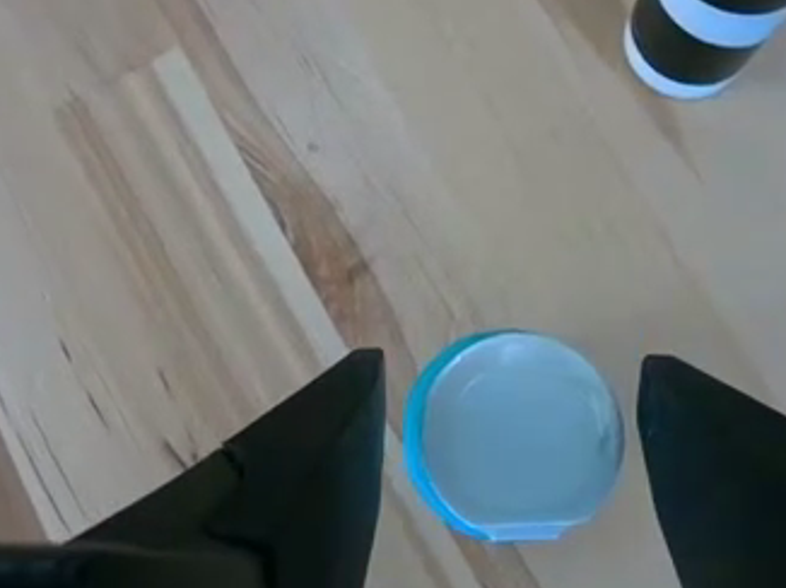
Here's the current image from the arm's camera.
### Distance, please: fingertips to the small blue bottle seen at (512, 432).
0.007 m

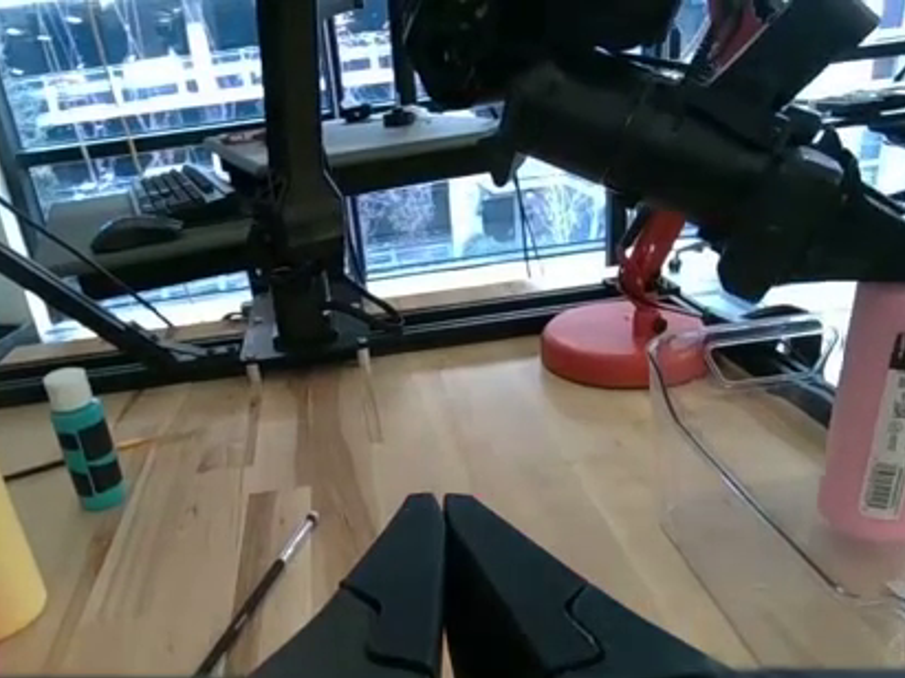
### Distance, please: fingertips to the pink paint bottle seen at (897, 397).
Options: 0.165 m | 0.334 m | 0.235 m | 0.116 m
0.334 m

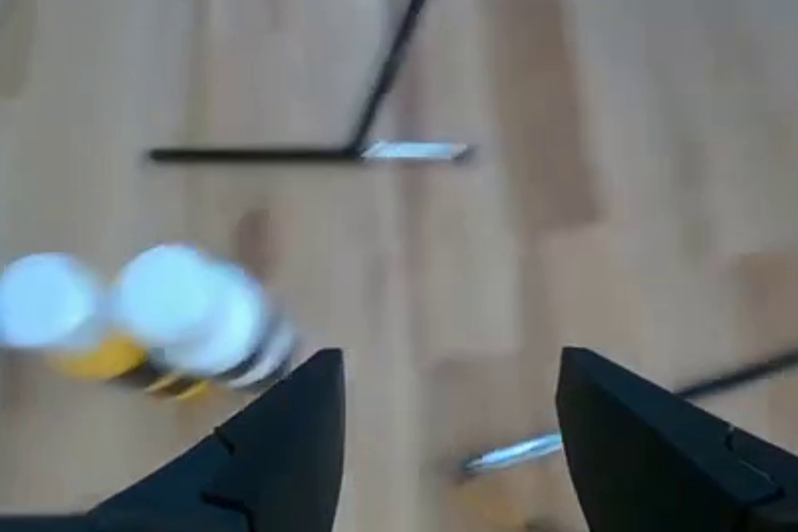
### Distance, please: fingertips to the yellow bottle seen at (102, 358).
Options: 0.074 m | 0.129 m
0.129 m

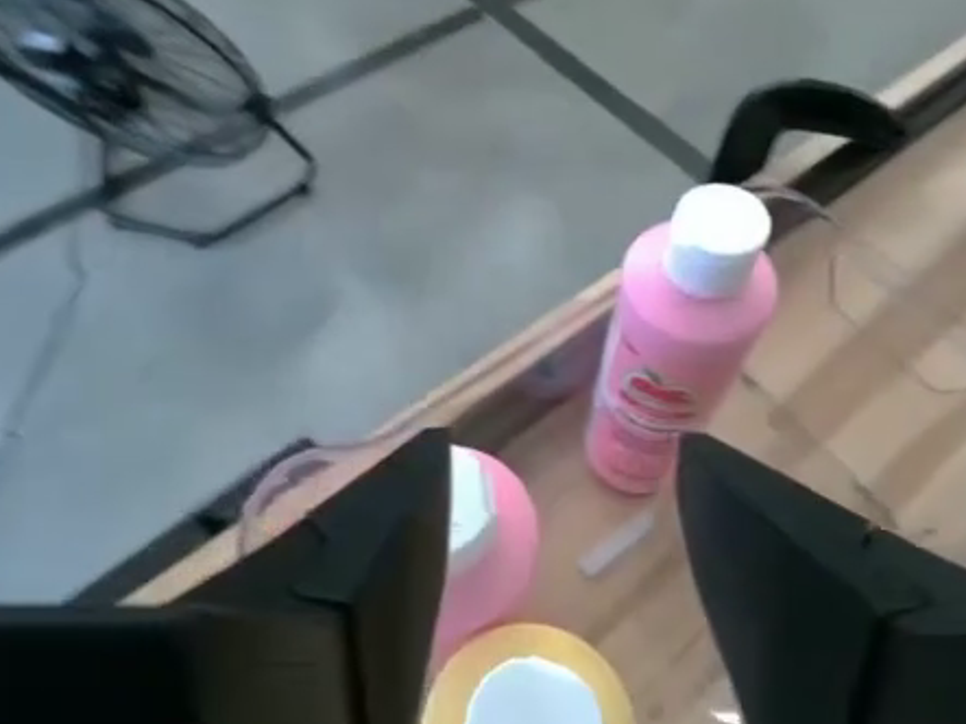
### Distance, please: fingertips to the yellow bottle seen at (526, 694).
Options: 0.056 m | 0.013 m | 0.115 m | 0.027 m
0.056 m

